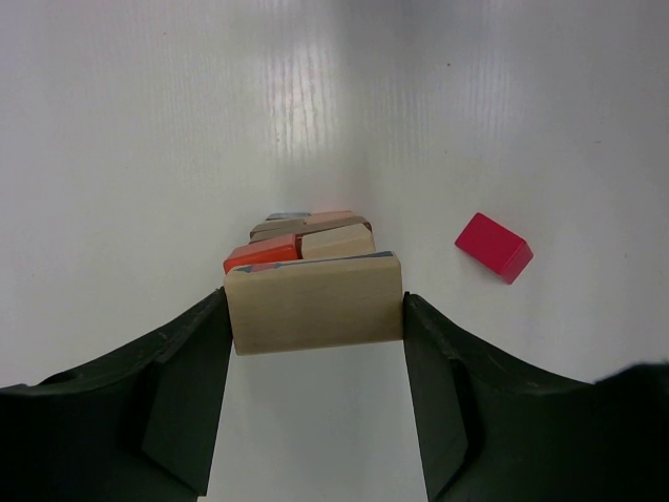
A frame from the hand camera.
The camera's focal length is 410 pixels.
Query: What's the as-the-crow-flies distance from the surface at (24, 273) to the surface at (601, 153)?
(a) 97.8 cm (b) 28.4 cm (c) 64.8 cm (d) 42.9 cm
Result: d
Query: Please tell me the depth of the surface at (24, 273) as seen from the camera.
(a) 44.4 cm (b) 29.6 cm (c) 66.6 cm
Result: b
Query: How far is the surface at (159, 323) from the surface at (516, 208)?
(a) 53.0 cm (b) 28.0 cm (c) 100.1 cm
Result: b
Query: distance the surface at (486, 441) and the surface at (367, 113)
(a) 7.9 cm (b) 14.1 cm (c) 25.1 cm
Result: c
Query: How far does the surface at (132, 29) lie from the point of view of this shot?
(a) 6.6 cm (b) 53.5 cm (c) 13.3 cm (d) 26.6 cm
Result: d
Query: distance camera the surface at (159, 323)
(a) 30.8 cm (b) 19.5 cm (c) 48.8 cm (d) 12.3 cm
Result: a
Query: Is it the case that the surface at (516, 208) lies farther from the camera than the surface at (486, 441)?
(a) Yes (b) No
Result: a
